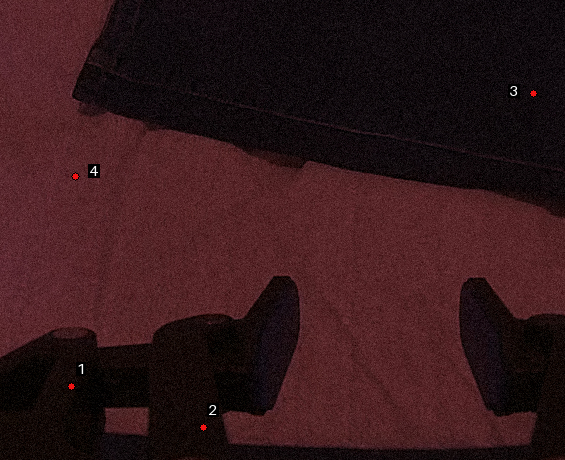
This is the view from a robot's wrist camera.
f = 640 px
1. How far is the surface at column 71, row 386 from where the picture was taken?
8.5 centimeters.
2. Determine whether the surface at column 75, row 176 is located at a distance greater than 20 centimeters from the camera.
Yes.
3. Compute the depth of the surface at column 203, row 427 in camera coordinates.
7.6 centimeters.
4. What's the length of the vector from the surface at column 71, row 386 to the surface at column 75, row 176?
33.0 centimeters.
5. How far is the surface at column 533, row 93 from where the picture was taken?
35.2 centimeters.
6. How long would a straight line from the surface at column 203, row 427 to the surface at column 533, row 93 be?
33.3 centimeters.
